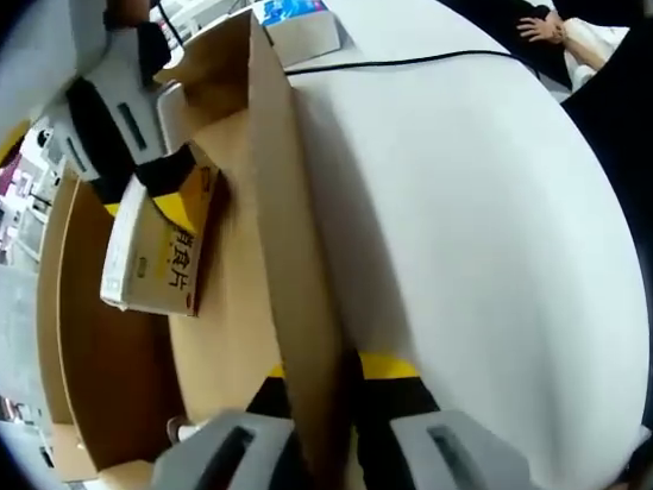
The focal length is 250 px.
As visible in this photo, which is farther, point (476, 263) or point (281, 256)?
point (476, 263)

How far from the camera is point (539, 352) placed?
94 mm

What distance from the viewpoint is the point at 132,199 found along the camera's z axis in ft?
0.384

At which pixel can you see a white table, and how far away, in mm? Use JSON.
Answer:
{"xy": [475, 217], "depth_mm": 129}

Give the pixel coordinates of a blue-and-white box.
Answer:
(302, 20)

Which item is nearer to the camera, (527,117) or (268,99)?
(268,99)

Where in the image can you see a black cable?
(415,61)

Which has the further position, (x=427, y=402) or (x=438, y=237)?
(x=438, y=237)

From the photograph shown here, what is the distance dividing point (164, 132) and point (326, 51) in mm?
206

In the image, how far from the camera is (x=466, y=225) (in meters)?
0.129

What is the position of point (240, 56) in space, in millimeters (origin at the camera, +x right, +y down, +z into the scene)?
(-69, -147, 146)

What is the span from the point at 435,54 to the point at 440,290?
0.737 feet

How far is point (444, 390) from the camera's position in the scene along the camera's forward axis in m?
0.106

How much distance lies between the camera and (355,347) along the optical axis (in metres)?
0.126

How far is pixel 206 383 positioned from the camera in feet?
0.465

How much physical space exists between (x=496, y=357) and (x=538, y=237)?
0.077 metres

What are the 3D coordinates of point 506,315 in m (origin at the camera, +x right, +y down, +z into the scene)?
(0.098, 0.039, 0.108)

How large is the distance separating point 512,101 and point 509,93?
0.040ft

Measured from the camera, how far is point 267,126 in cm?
9.7

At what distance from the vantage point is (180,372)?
0.489 ft
